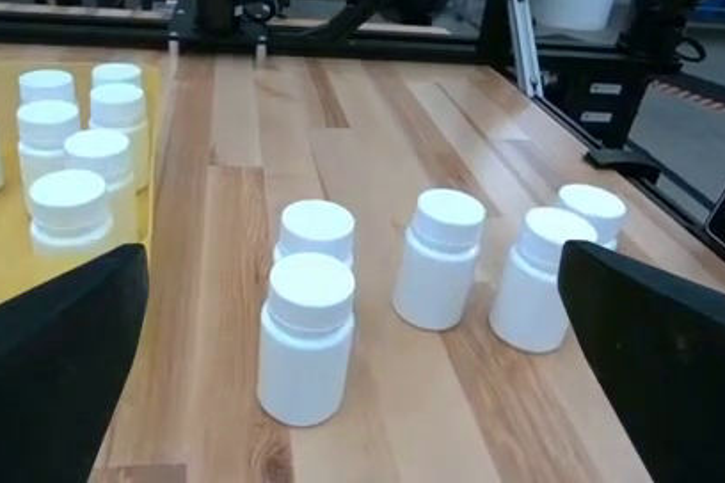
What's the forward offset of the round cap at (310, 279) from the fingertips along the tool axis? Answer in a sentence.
That'd be 4.3 in.

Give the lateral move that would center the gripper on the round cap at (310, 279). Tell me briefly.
0.4 in left, more or less.

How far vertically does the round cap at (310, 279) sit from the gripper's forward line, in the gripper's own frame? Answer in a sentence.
It's 2.6 in down.

